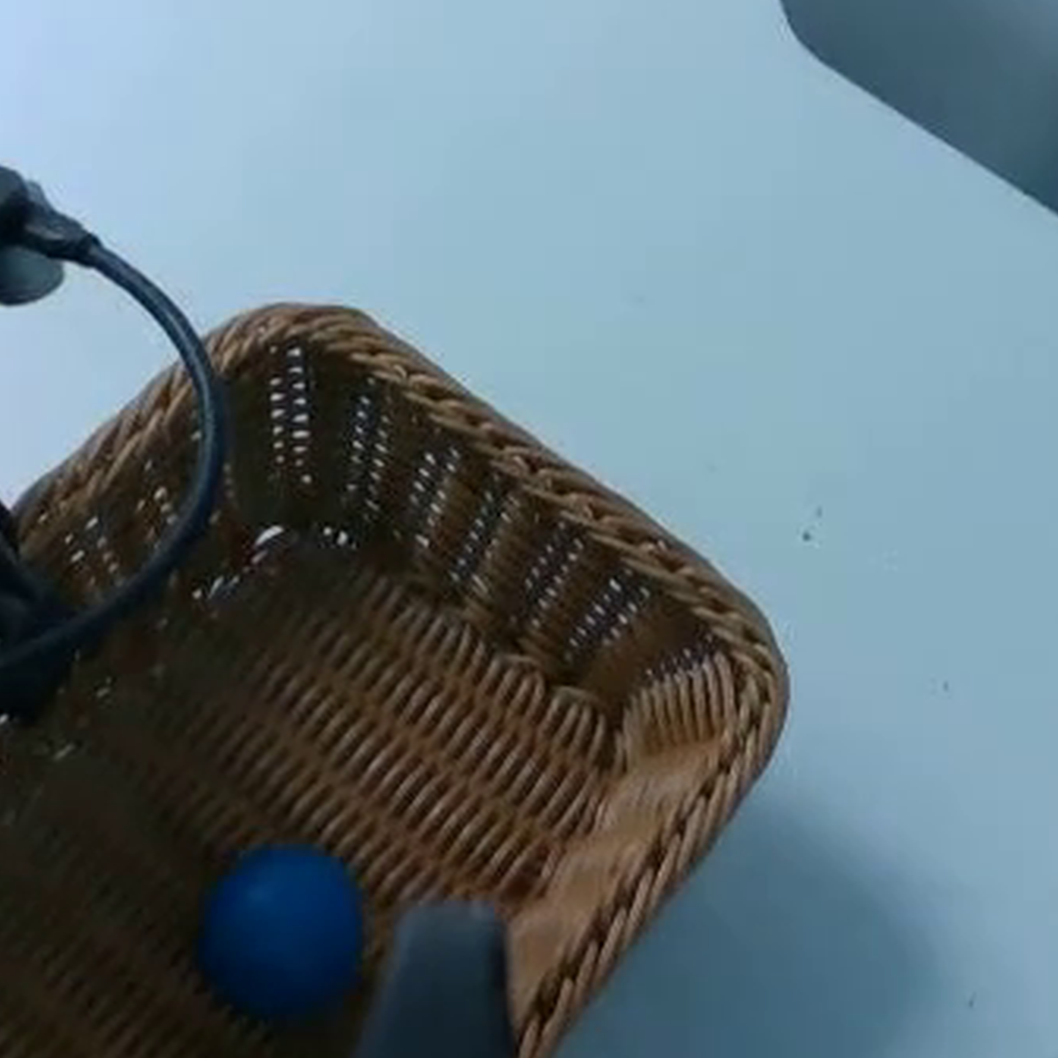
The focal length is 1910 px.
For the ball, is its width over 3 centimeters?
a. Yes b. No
a
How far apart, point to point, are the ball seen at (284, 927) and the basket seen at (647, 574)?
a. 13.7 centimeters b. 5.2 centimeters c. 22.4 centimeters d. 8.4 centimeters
a
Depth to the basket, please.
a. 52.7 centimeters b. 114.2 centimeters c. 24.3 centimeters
a
